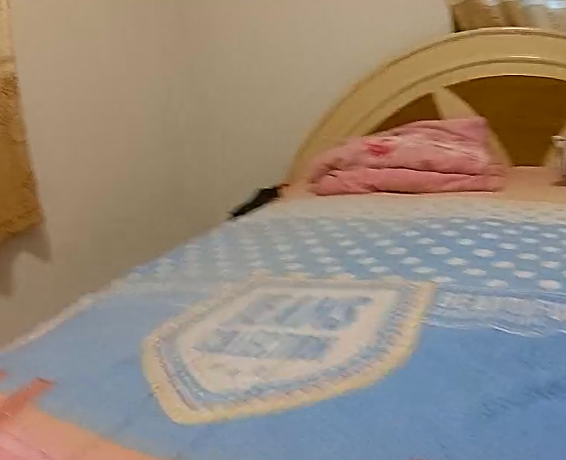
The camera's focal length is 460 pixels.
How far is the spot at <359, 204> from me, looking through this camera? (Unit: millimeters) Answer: The camera is 1140 mm from the spot at <359, 204>.
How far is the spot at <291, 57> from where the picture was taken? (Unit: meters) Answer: Roughly 1.862 m.
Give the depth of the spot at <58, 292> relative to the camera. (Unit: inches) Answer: Maybe 58.4 in.
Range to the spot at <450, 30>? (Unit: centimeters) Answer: Close to 153.4 cm.
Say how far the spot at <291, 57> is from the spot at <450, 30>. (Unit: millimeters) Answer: Just about 657 mm.
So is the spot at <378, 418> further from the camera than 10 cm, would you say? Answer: Yes
